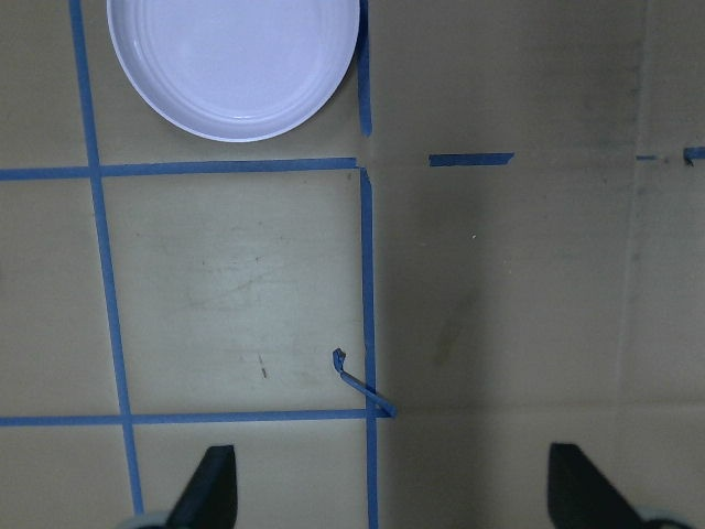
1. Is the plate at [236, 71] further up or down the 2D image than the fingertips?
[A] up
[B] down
A
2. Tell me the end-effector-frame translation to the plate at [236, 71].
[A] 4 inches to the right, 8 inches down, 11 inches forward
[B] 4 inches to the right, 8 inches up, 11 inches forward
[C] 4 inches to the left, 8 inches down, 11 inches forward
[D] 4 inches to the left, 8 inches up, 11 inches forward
D
